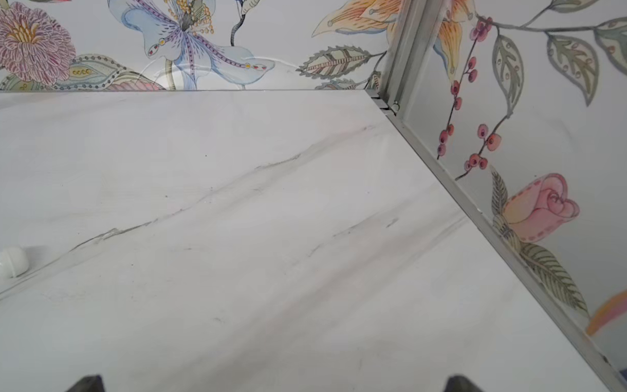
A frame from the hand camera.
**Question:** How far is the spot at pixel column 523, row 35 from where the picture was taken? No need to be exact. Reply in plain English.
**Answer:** Approximately 35 cm.

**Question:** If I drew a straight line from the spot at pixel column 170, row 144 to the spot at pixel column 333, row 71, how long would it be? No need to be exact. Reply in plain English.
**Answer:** They're about 27 cm apart.

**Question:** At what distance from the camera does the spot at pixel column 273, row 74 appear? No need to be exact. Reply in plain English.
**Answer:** Around 48 cm.

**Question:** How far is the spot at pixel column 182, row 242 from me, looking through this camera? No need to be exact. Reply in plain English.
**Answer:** About 24 cm.

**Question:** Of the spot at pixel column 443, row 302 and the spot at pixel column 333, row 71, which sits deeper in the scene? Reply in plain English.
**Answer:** The spot at pixel column 333, row 71 lies farther out.

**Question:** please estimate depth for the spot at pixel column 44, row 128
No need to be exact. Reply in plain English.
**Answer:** Roughly 31 cm from the viewpoint.

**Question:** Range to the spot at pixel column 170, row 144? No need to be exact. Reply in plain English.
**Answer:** Close to 32 cm.

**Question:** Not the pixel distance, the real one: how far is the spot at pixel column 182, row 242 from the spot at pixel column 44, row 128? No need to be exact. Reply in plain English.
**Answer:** Best guess: 20 cm.

